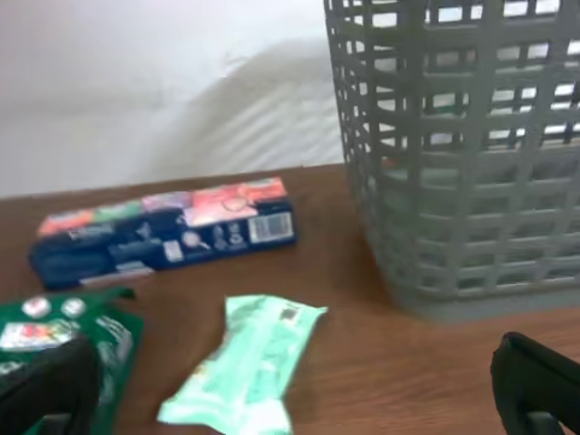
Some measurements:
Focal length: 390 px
Estimate the distance from the camera to the surface at [132, 412]. Answer: The depth is 28.1 cm.
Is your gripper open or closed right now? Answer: The gripper is open.
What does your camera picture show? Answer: It shows a brown wooden surface against a white wall, with a grey perforated basket on the right, a few colourful packages on the left, and dark gripper tips at the bottom edges.
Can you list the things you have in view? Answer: I can see a grey plastic basket, a dark blue box-shaped package, a dark green packet, a mint-green packet and the dark tips of my gripper.
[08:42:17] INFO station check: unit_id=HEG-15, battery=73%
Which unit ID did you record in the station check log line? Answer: HEG-15
Quick one: depth of the surface at [52, 412]? Answer: Roughly 8.0 cm.
Roughly how far is the mint-green packet at [249, 363] from the surface at [132, 412] in the actual scene? Answer: My estimate is 9.5 cm.
how far away is the mint-green packet at [249, 363] from the camera in this shot Answer: Maybe 26.5 cm.
